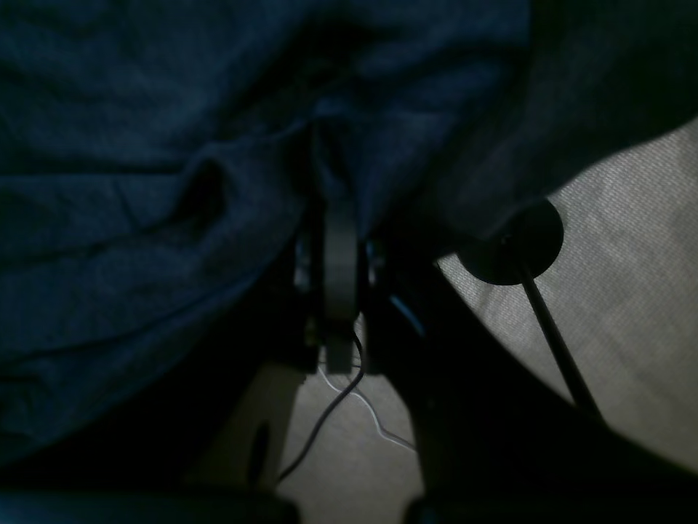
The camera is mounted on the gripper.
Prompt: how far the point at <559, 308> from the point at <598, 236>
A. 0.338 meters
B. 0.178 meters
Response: B. 0.178 meters

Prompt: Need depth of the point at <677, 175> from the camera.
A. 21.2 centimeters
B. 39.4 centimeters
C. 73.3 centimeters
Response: C. 73.3 centimeters

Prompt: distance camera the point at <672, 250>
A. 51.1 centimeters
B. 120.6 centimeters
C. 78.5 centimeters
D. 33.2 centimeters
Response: C. 78.5 centimeters

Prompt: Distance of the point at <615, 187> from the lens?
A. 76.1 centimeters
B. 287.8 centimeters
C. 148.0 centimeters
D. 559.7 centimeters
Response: A. 76.1 centimeters

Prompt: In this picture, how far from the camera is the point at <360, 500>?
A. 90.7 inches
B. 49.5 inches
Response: B. 49.5 inches

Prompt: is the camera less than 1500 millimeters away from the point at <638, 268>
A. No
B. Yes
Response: B. Yes

